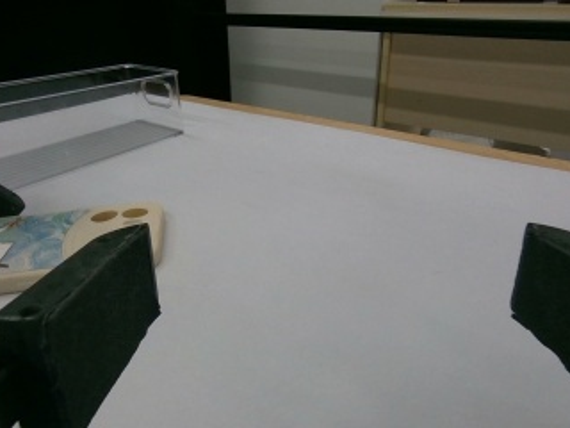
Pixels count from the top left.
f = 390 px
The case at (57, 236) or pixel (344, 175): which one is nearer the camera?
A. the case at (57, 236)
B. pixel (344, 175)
A
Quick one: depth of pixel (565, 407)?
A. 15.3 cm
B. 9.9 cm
A
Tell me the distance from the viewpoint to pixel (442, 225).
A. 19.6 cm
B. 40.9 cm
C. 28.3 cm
C
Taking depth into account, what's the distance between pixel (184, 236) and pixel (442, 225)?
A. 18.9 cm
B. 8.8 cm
A
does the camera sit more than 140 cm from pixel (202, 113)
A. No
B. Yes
A
